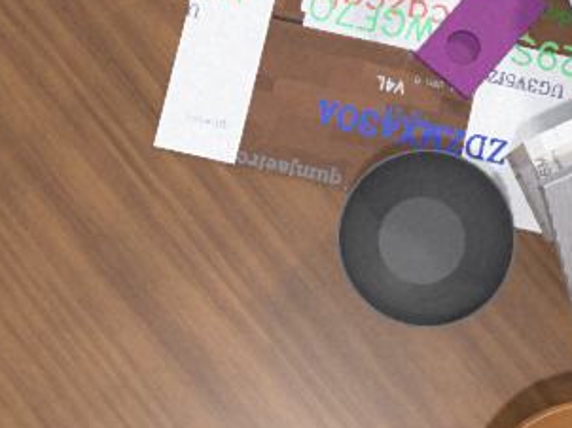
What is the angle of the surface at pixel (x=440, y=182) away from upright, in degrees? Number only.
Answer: 46
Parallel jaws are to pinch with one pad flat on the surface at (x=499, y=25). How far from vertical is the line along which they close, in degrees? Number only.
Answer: 0
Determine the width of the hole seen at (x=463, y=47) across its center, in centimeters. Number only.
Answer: 2.3
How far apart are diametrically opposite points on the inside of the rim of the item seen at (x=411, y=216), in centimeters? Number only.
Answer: 10.6
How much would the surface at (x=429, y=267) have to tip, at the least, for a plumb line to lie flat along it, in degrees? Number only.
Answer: 90
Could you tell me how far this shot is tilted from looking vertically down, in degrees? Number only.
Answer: 6
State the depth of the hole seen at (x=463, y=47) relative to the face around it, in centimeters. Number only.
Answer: 0.7
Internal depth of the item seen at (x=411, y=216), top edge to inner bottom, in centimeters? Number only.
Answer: 3.9
